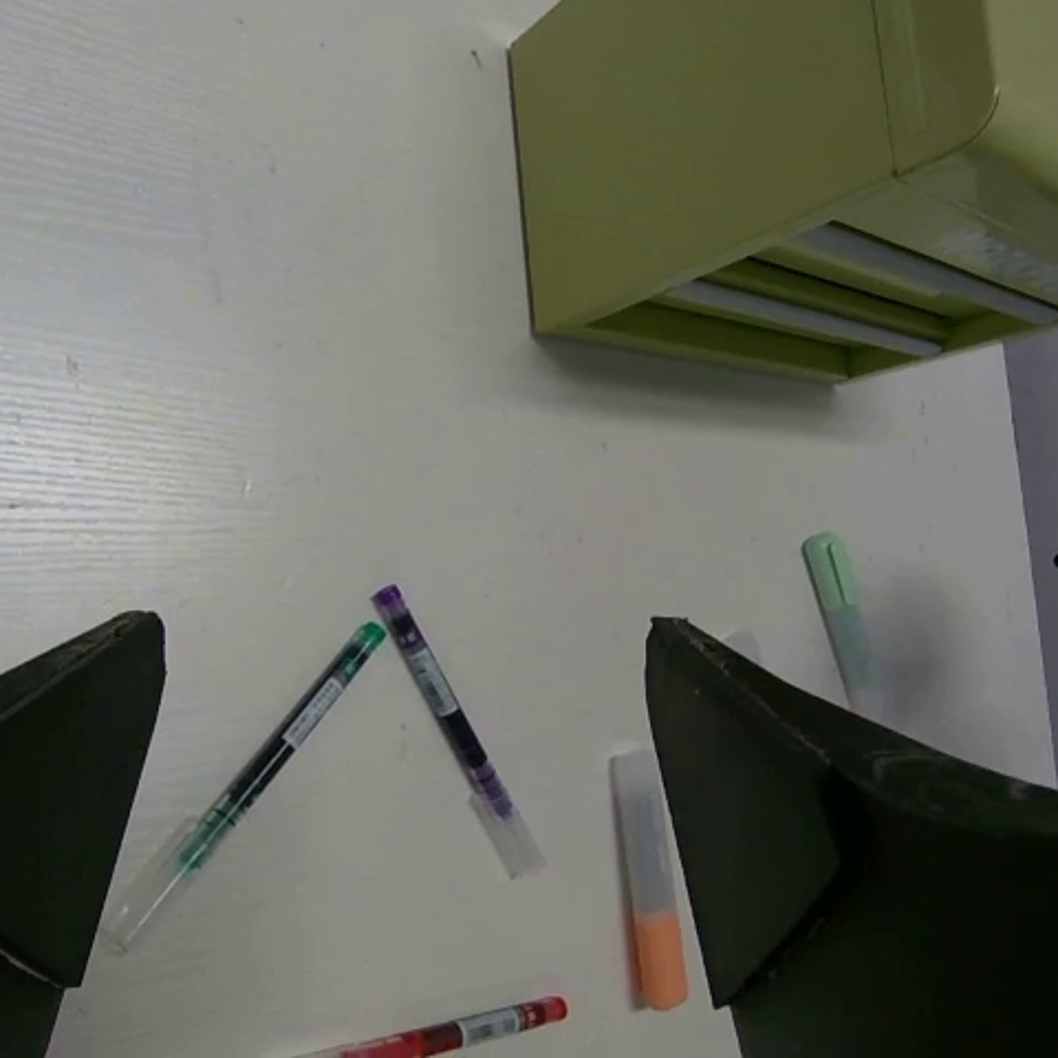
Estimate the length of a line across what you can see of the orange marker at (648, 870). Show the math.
Physical size ≈ 11.6 cm
Opposite edges: (634, 753), (666, 1009)
Size in pixels = sqrt((666 - 634)^2 + (1009 - 753)^2) = 258 px
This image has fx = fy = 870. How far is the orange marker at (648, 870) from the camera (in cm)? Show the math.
Distance = focal length * physical size / size in pixels = 870 * 11.6 / 258 = 39.1 cm
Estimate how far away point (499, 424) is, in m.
0.401
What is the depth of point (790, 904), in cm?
8.8
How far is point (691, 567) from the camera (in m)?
0.468
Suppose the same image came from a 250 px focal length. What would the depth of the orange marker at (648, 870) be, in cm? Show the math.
Distance = focal length * physical size / size in pixels = 250 * 11.6 / 258 = 11.2 cm
